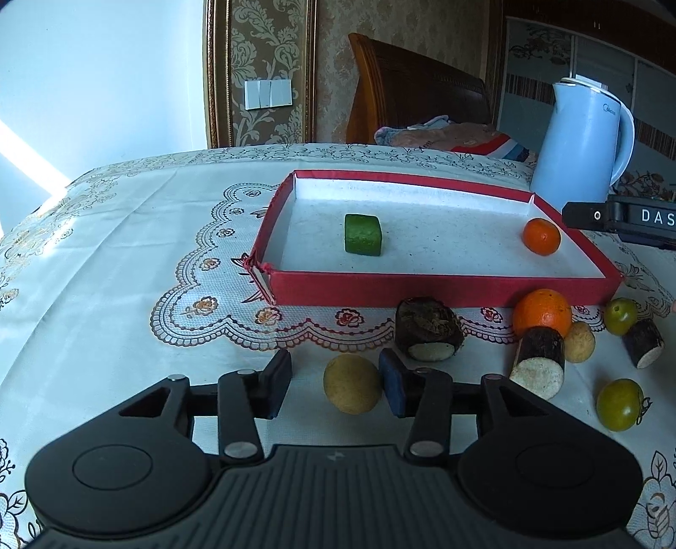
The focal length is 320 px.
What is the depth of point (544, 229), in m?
0.27
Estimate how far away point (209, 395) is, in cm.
9.1
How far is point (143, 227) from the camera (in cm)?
29.5
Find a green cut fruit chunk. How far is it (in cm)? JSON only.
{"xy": [362, 235], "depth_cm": 24.5}
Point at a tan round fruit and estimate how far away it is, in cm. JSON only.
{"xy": [352, 383], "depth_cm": 12.9}
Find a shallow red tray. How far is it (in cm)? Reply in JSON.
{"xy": [440, 292], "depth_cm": 20.0}
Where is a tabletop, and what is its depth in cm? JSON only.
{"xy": [127, 270], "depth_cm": 23.2}
